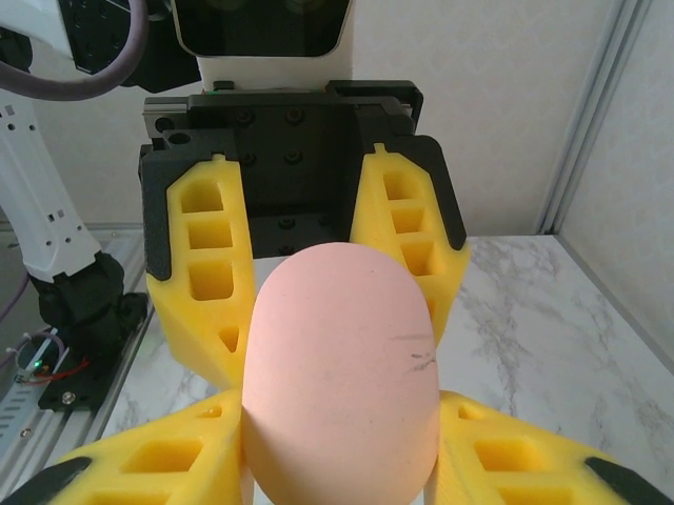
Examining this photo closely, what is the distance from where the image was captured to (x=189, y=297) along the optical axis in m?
0.098

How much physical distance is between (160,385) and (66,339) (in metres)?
0.128

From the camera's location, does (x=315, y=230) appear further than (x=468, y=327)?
No

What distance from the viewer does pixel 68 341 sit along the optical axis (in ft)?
1.670

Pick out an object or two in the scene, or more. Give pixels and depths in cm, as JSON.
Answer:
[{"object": "case", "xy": [339, 380], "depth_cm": 8.3}]

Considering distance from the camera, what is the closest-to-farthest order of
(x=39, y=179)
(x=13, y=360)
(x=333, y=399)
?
(x=333, y=399) → (x=39, y=179) → (x=13, y=360)

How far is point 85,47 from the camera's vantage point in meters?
0.223

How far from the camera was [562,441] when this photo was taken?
2.68 inches

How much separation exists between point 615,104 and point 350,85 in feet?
2.367

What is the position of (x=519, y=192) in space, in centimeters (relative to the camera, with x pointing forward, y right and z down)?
(81.8, 36.1, -12.6)

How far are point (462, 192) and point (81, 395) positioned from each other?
0.698 meters

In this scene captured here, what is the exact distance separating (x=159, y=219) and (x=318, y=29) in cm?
6.5

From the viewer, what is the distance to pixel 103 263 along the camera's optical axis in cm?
48.5

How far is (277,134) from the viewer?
0.138 meters

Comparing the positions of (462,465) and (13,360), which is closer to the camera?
(462,465)

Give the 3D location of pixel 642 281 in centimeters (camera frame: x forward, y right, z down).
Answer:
(62.0, 46.0, 3.9)

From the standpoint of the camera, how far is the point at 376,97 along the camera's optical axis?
0.142 m

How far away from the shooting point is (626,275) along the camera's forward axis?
25.74 inches
